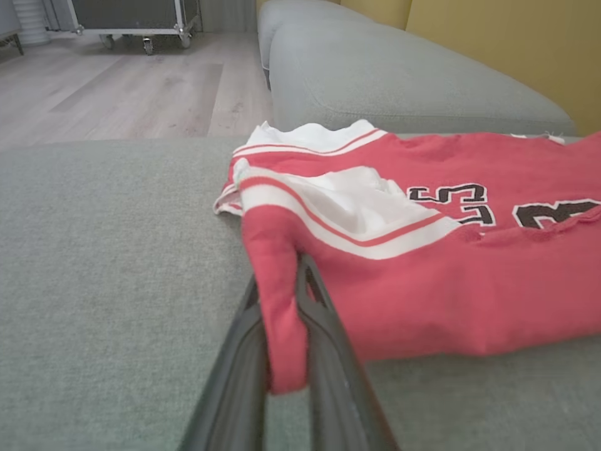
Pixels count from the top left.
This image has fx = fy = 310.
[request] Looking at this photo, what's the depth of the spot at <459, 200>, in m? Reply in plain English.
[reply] Relative to the camera, the spot at <459, 200> sits at a depth of 0.238 m.
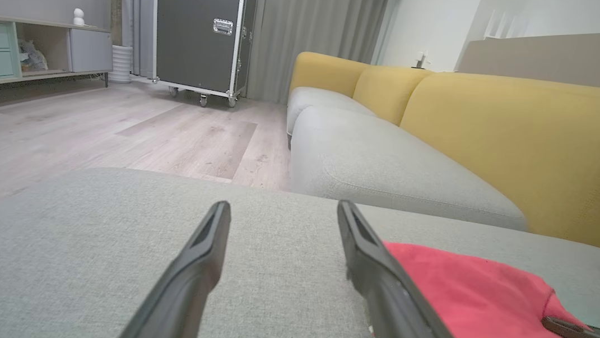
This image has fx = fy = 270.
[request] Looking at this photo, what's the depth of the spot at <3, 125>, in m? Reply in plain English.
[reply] Relative to the camera, the spot at <3, 125> sits at a depth of 1.267 m.
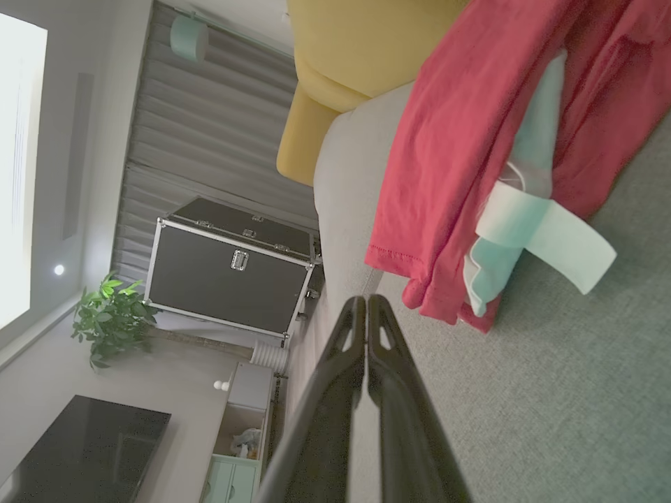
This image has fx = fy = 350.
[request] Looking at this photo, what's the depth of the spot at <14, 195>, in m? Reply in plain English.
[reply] Relative to the camera, the spot at <14, 195> sits at a depth of 2.659 m.
